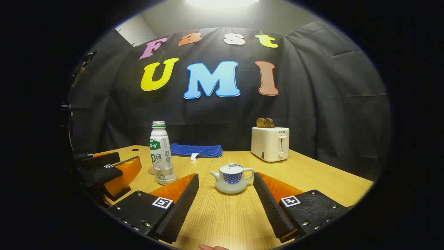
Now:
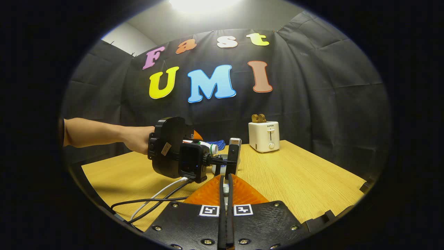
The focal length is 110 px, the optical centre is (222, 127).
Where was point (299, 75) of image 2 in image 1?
[306, 81]
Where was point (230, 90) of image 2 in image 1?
[233, 88]
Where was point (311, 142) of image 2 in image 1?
[316, 151]
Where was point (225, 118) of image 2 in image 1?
[224, 120]
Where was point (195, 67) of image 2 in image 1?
[197, 60]
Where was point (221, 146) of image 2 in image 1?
[218, 152]
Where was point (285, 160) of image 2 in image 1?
[299, 172]
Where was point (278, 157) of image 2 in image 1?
[290, 168]
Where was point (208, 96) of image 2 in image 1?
[207, 93]
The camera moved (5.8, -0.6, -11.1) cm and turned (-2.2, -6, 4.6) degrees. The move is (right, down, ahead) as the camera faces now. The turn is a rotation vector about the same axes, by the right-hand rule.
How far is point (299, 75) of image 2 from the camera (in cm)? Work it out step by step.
Match in image 1: (306, 81)
Lens distortion: too large to triangulate
Estimated depth ≈ 63.0 cm
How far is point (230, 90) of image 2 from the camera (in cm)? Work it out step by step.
Match in image 1: (233, 88)
Lens distortion: too large to triangulate
Estimated depth ≈ 73.5 cm
